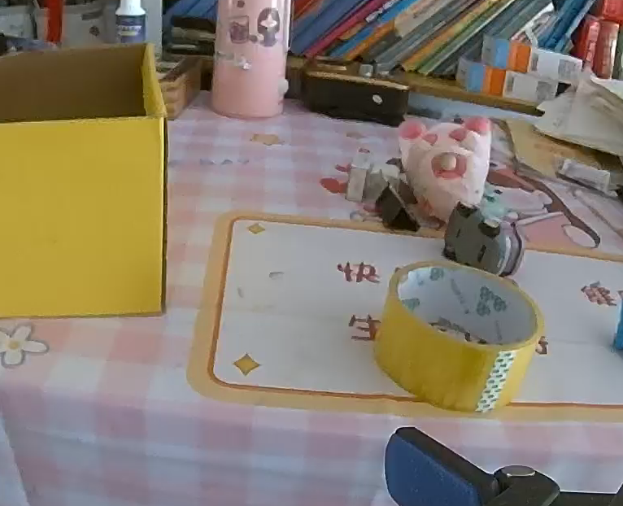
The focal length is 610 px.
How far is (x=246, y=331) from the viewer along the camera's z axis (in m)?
0.338

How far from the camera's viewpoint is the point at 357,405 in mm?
298

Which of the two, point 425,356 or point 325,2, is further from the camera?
point 325,2

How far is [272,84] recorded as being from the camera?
2.217 ft

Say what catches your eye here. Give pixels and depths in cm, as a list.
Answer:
- pink plush pig (448,159): 47.2 cm
- pink cylinder holder (253,45): 64.3 cm
- pink checked tablecloth (105,403): 27.3 cm

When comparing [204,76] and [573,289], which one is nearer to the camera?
[573,289]

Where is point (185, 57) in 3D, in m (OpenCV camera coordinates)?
(-0.155, -0.254, 0.744)

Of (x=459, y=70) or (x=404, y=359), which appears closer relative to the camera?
(x=404, y=359)

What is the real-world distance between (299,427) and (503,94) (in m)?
0.680

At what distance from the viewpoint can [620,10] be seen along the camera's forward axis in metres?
0.826

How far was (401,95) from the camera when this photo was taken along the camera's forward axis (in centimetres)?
71.9

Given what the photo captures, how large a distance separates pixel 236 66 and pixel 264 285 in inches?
14.25

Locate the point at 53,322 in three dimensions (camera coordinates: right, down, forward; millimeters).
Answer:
(-143, 39, 316)

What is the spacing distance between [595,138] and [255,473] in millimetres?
646

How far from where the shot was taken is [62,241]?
297mm

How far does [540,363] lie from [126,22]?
53.6cm

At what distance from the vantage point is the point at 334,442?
281 millimetres

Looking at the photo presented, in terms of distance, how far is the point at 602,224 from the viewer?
0.569 meters
